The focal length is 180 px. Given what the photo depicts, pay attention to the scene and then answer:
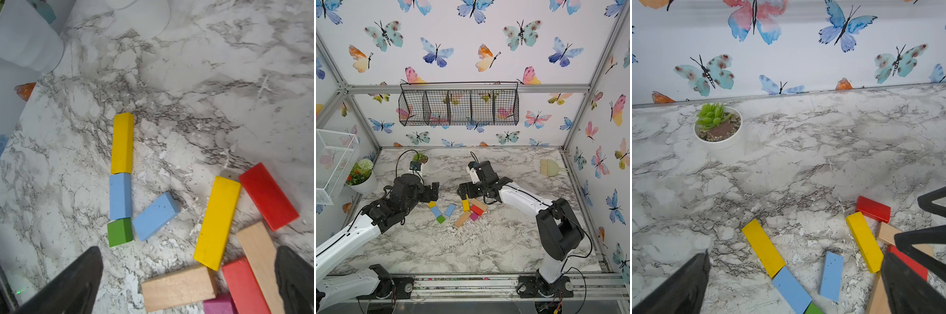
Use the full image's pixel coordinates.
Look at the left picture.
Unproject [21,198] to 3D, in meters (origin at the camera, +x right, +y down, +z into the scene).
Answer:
(-0.281, 0.081, 0.432)

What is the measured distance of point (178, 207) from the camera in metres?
0.236

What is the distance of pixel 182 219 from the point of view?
0.231 metres

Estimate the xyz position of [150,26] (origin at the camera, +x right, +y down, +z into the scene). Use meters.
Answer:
(-0.008, -0.191, 0.287)

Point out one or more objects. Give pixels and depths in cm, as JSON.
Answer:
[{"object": "long bar", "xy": [121, 143], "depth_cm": 28.9}]

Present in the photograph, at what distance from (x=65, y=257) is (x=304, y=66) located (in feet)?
1.422

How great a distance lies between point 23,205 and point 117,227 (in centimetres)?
27.2

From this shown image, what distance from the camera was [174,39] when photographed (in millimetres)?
295

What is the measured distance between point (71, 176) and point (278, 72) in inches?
14.47

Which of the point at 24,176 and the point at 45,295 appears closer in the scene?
the point at 45,295

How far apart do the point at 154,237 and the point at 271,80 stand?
0.240m

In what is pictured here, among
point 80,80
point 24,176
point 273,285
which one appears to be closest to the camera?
point 273,285

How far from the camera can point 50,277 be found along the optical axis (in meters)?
0.336

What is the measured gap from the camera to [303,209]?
162 millimetres

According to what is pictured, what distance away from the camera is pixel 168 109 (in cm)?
27.5

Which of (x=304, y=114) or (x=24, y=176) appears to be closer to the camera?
(x=304, y=114)

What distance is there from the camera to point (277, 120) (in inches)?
7.50

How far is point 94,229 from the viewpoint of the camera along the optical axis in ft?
1.004
